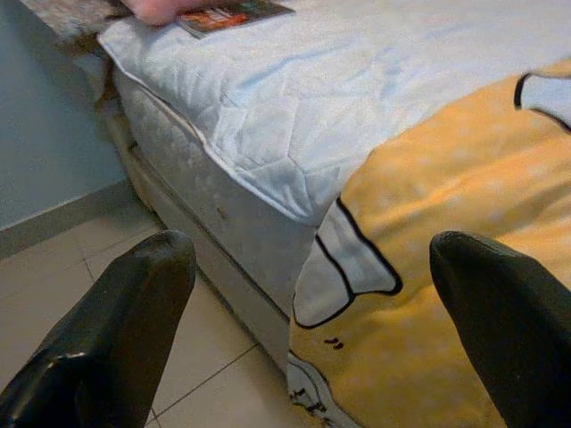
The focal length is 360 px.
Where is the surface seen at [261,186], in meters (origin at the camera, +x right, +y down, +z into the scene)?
(-0.025, -0.023, 0.368)

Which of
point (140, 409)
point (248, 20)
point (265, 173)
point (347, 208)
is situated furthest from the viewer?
point (248, 20)

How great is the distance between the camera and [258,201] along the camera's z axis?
39.9 cm

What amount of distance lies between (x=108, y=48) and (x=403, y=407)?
79.7 cm

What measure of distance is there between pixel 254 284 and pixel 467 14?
556mm

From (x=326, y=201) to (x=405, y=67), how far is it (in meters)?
0.225

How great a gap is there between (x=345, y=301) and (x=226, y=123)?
264 mm

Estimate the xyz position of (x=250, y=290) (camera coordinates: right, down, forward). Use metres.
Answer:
(-0.060, 0.134, 0.603)

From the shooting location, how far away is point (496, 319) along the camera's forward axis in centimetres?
7.5

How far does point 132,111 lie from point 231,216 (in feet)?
1.402

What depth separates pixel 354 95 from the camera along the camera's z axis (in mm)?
384

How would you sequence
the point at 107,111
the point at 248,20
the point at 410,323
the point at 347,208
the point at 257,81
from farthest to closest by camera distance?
the point at 107,111 → the point at 248,20 → the point at 257,81 → the point at 347,208 → the point at 410,323

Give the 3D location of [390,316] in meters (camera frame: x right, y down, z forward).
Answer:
(0.072, 0.073, 0.249)

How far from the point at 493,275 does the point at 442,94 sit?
0.333 m

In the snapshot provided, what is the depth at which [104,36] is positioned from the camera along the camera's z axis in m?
0.738

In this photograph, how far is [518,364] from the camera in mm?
69

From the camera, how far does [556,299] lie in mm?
65

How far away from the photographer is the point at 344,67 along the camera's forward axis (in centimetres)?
44.6

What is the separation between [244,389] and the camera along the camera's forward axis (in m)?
0.755

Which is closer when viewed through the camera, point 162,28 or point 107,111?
point 162,28

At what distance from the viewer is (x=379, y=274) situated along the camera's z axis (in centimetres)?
25.4

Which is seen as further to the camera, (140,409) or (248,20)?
(248,20)

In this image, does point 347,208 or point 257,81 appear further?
point 257,81
